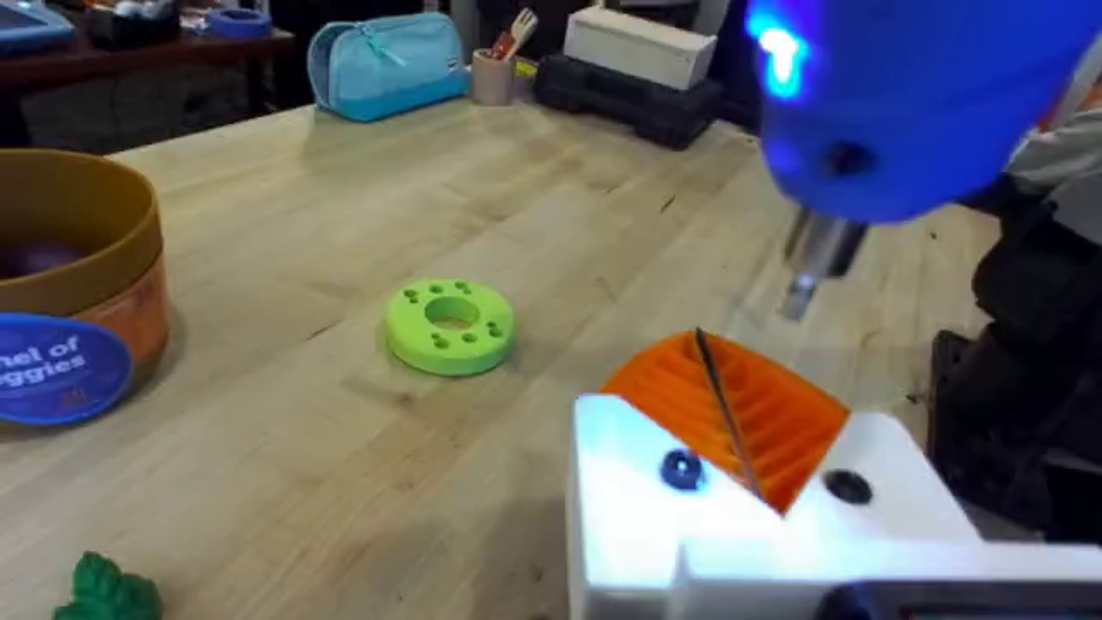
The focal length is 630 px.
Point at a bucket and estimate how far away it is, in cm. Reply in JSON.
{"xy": [81, 269], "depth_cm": 28.3}
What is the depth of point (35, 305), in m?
0.28
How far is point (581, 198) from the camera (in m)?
0.66
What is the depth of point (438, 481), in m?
0.34
